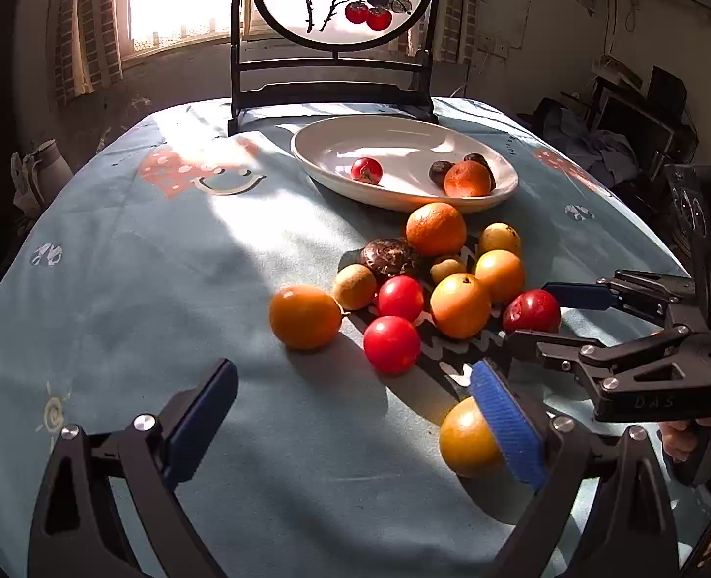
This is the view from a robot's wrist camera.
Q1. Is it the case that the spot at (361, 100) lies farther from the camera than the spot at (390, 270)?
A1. Yes.

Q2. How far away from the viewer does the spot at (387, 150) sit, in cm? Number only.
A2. 36.0

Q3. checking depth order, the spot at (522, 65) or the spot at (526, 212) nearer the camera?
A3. spot at (526, 212)

